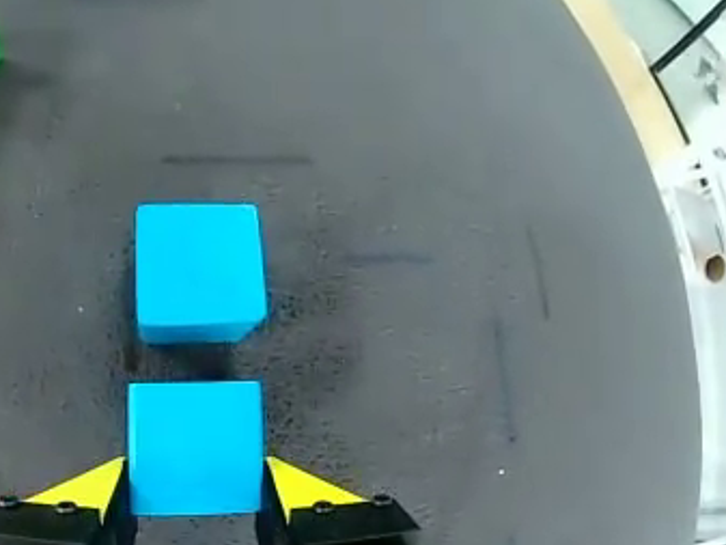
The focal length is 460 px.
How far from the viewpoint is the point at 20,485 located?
0.287 feet

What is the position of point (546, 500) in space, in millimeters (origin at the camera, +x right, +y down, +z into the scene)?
(82, 87, 159)

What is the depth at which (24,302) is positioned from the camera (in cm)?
10.3

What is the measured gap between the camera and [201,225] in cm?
10.2

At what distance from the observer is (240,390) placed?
0.094m

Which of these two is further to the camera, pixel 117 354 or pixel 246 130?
pixel 246 130

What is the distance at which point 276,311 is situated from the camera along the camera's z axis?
135mm

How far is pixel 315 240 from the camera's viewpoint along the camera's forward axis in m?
0.147

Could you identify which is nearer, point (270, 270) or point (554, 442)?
point (270, 270)

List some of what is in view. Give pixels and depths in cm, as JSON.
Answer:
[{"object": "blue cube", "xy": [194, 438], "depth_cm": 8.7}]

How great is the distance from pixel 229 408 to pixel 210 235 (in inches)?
1.59

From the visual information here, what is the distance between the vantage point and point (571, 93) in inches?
10.24

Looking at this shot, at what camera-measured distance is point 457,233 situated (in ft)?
0.571

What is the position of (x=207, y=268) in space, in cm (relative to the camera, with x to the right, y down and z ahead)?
(-3.5, -0.1, 10.0)

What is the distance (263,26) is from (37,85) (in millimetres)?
96

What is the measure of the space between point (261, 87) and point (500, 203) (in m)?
0.108

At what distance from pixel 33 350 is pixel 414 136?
0.159m

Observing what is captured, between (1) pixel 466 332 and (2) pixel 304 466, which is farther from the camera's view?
(1) pixel 466 332
